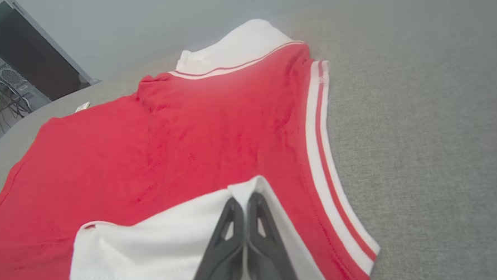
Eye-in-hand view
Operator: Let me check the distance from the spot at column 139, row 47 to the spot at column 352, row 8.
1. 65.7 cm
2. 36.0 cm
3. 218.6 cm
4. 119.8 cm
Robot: 1.
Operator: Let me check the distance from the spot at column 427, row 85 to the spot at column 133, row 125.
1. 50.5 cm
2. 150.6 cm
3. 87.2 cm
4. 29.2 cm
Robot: 4.
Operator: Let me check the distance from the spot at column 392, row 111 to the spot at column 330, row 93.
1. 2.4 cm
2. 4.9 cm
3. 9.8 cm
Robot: 2.
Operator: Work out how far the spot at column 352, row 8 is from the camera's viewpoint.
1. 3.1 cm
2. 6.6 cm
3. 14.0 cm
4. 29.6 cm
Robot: 4.
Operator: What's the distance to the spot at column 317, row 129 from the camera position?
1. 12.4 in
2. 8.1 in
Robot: 2.
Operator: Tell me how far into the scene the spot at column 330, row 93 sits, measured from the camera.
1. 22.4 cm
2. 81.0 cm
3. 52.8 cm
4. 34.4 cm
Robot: 1.
